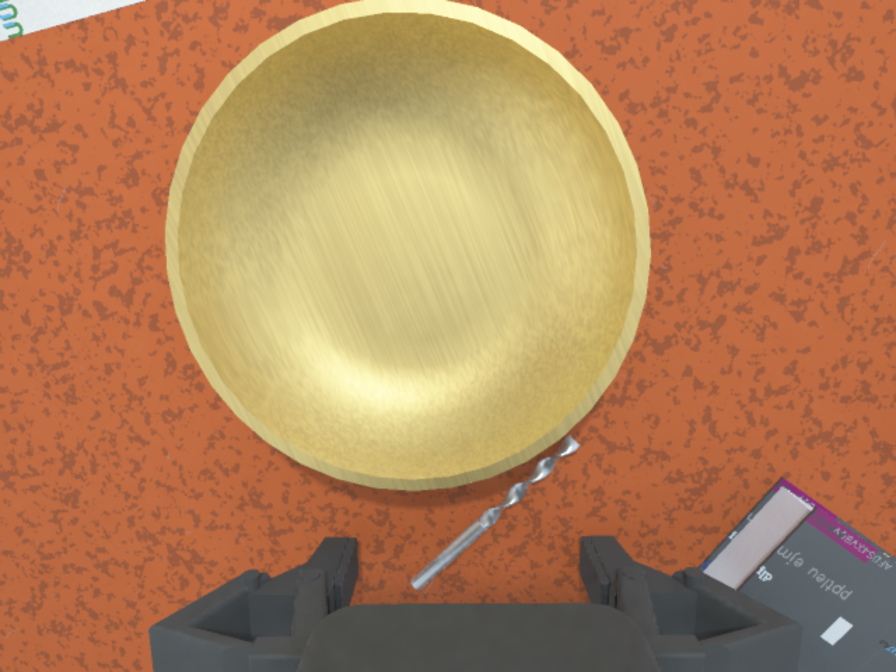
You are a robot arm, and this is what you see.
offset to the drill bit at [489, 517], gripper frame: Right: 1 centimetre / up: 1 centimetre / forward: 0 centimetres
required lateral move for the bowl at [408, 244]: Left
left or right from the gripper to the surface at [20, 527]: Left
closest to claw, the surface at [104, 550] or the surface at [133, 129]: The surface at [104, 550]
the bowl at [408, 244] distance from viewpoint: 15 centimetres
